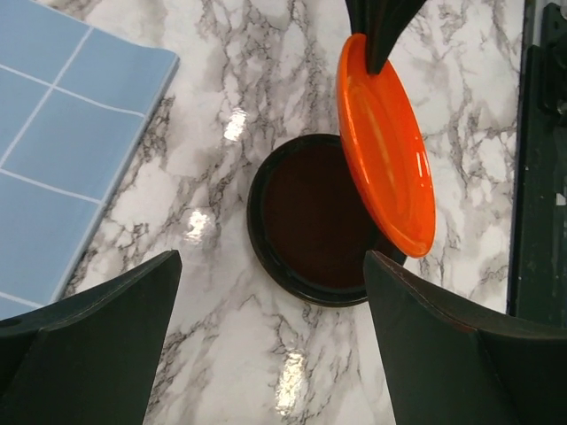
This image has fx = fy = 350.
Projected onto the approach axis, the distance from the fingertips to the orange-red plate at pixel (385,150) comes to 118mm.
Looking down the gripper's axis, the fingertips are behind the glossy black plate at pixel (310,221) by 109mm.
From the hand's current position, the orange-red plate at pixel (385,150) is to the right.
To be in line with the glossy black plate at pixel (310,221), the fingertips should slide 28mm to the right.
